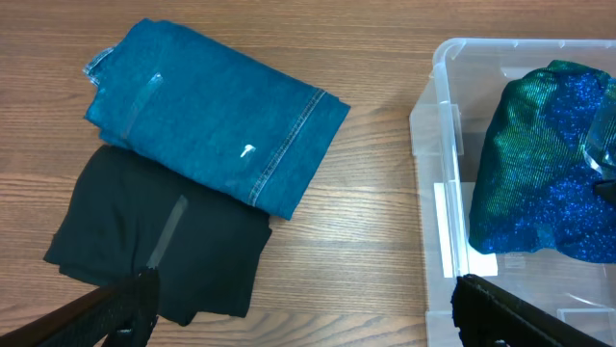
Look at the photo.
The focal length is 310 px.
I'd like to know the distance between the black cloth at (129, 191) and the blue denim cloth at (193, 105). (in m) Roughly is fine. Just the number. 0.13
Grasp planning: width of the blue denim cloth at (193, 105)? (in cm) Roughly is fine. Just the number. 18
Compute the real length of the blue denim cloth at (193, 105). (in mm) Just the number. 311
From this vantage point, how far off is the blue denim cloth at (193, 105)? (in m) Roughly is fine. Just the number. 0.39
